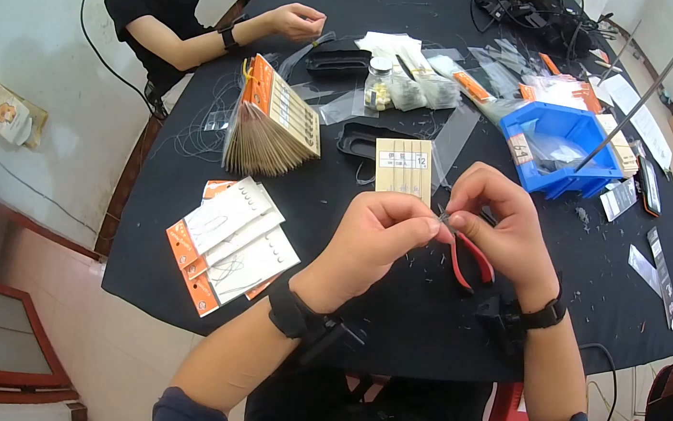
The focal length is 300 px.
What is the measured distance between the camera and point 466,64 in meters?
0.468

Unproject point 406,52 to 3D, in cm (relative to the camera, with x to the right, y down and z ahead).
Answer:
(12.5, -28.6, 46.8)

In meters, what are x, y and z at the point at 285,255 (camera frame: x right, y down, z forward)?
(-0.060, 0.053, 0.343)

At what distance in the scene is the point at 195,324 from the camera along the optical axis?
1.012 feet

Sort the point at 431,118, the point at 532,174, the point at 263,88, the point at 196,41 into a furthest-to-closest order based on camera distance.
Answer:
the point at 196,41 → the point at 431,118 → the point at 532,174 → the point at 263,88

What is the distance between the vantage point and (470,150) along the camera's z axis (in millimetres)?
397

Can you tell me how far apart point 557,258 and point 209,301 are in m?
0.462

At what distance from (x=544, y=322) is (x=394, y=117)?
0.335 metres

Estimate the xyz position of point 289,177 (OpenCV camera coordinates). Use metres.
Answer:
(-0.062, -0.044, 0.388)

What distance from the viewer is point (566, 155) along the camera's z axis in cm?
32.6

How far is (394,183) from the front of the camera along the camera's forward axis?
1.172 ft

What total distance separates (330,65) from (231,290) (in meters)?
0.382

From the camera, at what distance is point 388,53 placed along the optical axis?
466mm

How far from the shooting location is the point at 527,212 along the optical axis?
0.217 meters

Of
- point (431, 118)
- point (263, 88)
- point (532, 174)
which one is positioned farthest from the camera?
point (431, 118)

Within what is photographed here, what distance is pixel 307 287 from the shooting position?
24.4 cm

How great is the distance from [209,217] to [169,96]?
0.554m

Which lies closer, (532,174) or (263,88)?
(263,88)

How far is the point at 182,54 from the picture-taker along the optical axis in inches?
18.69

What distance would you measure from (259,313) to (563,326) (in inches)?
12.00

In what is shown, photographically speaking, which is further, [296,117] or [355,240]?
[296,117]

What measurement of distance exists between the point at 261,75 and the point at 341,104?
169 mm
